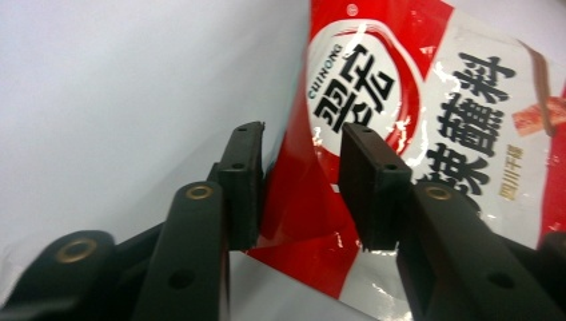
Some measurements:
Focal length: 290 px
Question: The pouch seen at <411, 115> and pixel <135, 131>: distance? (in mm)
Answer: Roughly 116 mm in a straight line.

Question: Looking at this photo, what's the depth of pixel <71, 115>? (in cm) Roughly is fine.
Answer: Depth: 11 cm.

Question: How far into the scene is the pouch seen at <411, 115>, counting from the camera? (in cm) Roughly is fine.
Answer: About 13 cm.

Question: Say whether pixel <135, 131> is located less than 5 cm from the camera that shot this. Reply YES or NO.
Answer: NO

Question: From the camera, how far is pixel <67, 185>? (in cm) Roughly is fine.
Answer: The camera is 11 cm from pixel <67, 185>.

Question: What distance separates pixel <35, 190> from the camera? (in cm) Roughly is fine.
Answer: It's about 10 cm away.

